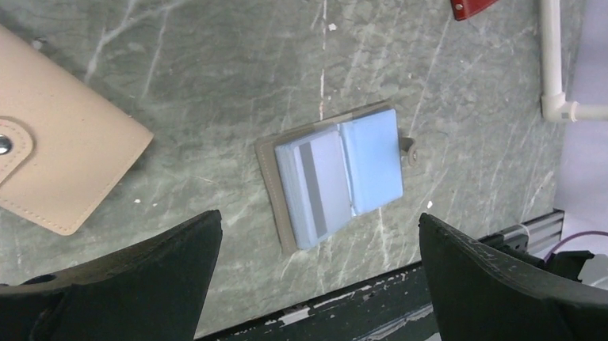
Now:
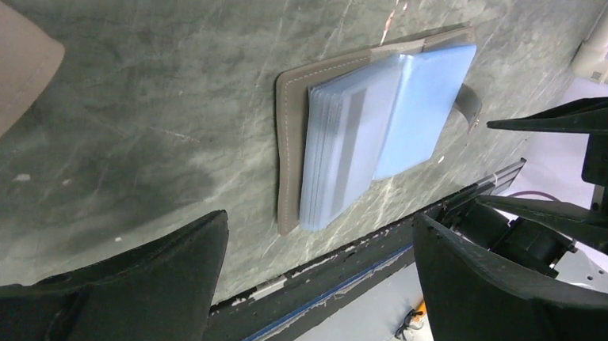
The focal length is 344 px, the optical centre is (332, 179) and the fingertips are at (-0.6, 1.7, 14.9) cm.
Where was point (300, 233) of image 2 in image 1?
[308, 261]
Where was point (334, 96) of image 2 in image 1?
[286, 147]
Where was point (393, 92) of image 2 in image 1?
[340, 148]
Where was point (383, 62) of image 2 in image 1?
[324, 129]
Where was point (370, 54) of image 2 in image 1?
[313, 126]
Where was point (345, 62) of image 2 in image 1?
[296, 132]
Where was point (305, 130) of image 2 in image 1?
[280, 173]
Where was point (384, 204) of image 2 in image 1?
[385, 244]
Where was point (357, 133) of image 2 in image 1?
[315, 170]
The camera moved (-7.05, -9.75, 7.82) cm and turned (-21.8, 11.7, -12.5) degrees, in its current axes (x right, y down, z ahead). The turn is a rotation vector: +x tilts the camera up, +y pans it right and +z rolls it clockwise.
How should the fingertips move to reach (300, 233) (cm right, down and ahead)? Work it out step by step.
In image 1: (308, 261)
Lens distortion: small
Corrected for the turn = (308, 261) rotated by (21.8, -11.7, 12.5) degrees = (233, 114)
Shift in y = 114 - 233 = -119 px
Pixels from centre = 114 - 179 = -65 px
Depth = (focal length · move down - pixels from centre · move ahead) / shift = (344 · (-9.75) - (-65) · 7.82) / (-119) = (-3354 - (-508.3)) / (-119) = -2845.7 / (-119) = 23.9 cm
Right of the camera = (x - centre x) · depth / focal length = (300 - 332) · 23.9 / 344 = -2.2 cm
Down from the camera = (y - centre y) · depth / focal length = (233 - 179) · 23.9 / 344 = 3.8 cm
Offset = (right, down, depth) - fingertips = (-2.2, 3.8, 23.9) - (-0.6, 1.7, 14.9) = (-1.6, 2.1, 9.0) cm
Between the fingers? no
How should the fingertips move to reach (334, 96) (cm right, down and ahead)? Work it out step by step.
In image 1: (286, 147)
Lens distortion: small
Corrected for the turn = (286, 147) rotated by (21.8, -11.7, 12.5) degrees = (226, -22)
Shift in y = -22 - 96 = -118 px
Pixels from centre = -22 - 179 = -201 px
Depth = (focal length · move down - pixels from centre · move ahead) / shift = (344 · (-9.75) - (-201) · 7.82) / (-118) = (-3354 - (-1571.82)) / (-118) = -1782.18 / (-118) = 15.1 cm
Right of the camera = (x - centre x) · depth / focal length = (334 - 332) · 15.1 / 344 = 0.1 cm
Down from the camera = (y - centre y) · depth / focal length = (96 - 179) · 15.1 / 344 = -3.6 cm
Offset = (right, down, depth) - fingertips = (0.1, -3.6, 15.1) - (-0.6, 1.7, 14.9) = (0.7, -5.3, 0.2) cm
Between the fingers? no
